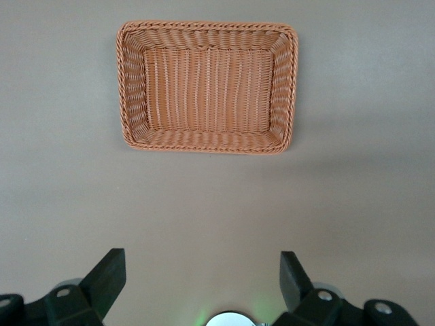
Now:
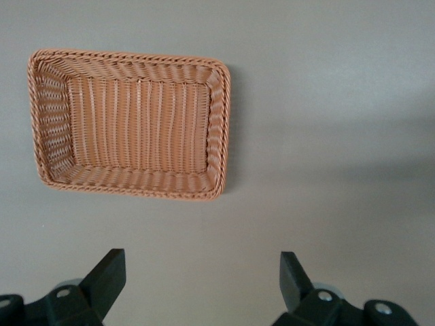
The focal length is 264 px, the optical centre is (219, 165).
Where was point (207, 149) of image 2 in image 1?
[270, 109]
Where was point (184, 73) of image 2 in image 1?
[253, 39]
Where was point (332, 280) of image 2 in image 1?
[381, 228]
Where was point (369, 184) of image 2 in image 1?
[417, 137]
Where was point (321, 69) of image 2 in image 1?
[375, 31]
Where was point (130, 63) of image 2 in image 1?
[206, 31]
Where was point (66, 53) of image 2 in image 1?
[151, 25]
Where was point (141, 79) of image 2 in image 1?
[210, 48]
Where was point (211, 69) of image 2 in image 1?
[279, 34]
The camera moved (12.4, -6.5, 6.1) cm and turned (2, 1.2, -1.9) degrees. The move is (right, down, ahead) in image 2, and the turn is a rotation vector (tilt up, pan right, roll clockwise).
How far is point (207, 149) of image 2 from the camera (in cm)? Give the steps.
Same point in image 1: (270, 109)
Lens distortion: small
Corrected for the turn = (270, 109) rotated by (-2, -1.2, 1.9) degrees = (266, 120)
Disparity in x = 266 - 207 = 59 px
Pixels from centre = 266 - 219 = 47 px
Depth = (focal length * move right - pixels from centre * move ahead) / disparity = (264 * 12.4 - 47 * 6.1) / 59 = (3273.6 - 286.7) / 59 = 2986.9 / 59 = 50.6 cm
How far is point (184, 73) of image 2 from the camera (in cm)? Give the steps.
Same point in image 1: (253, 39)
Lens distortion: small
Corrected for the turn = (253, 39) rotated by (-2, -1.2, 1.9) degrees = (251, 52)
Disparity in x = 251 - 184 = 67 px
Pixels from centre = 251 - 219 = 32 px
Depth = (focal length * move right - pixels from centre * move ahead) / disparity = (264 * 12.4 - 32 * 6.1) / 67 = (3273.6 - 195.2) / 67 = 3078.4 / 67 = 45.9 cm
